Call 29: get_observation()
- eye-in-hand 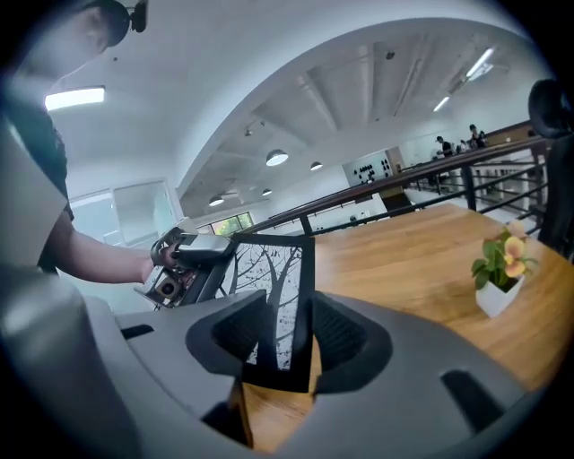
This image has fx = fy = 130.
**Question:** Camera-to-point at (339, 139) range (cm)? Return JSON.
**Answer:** {"result_cm": 467}

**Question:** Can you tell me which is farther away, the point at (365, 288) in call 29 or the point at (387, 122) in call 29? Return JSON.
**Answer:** {"result": "point at (387, 122) in call 29"}

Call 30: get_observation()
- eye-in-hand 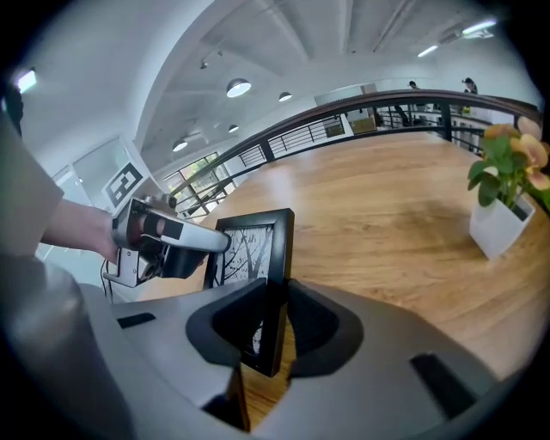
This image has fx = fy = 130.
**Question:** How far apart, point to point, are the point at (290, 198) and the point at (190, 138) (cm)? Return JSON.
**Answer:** {"result_cm": 523}

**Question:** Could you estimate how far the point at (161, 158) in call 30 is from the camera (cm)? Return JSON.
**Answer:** {"result_cm": 332}

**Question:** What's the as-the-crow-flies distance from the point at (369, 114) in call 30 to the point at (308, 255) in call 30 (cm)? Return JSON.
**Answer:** {"result_cm": 647}

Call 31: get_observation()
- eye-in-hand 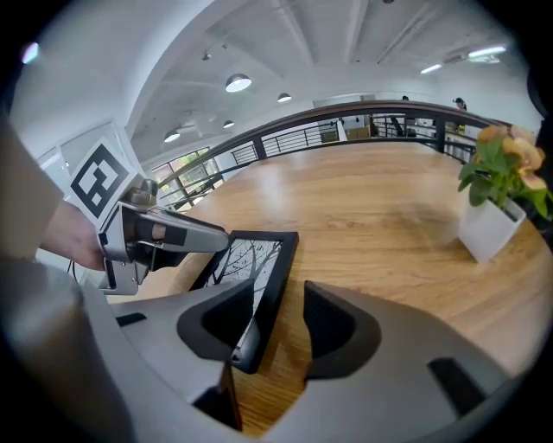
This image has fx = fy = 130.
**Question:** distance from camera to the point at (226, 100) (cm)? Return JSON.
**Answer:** {"result_cm": 372}

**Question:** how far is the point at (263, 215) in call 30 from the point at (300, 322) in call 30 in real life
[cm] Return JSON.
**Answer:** {"result_cm": 10}

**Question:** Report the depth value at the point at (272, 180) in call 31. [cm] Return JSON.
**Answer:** {"result_cm": 41}

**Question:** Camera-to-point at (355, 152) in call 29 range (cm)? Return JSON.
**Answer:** {"result_cm": 490}

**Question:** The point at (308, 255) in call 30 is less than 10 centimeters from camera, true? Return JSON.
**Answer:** {"result": false}

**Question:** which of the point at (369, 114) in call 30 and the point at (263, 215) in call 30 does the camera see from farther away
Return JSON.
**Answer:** {"result": "point at (369, 114) in call 30"}

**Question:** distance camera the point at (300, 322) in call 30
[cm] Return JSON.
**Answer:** {"result_cm": 8}

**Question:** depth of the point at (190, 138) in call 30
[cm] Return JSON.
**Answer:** {"result_cm": 363}

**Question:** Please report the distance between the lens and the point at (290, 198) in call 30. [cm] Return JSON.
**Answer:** {"result_cm": 31}

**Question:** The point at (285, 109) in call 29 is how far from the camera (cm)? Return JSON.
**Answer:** {"result_cm": 277}

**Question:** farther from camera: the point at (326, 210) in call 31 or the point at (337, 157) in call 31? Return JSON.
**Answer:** {"result": "point at (337, 157) in call 31"}

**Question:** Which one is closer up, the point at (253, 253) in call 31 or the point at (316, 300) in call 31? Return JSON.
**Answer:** {"result": "point at (316, 300) in call 31"}

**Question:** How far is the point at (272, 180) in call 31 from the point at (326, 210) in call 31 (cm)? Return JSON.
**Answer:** {"result_cm": 25}

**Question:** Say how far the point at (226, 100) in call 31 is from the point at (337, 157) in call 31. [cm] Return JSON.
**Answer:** {"result_cm": 572}

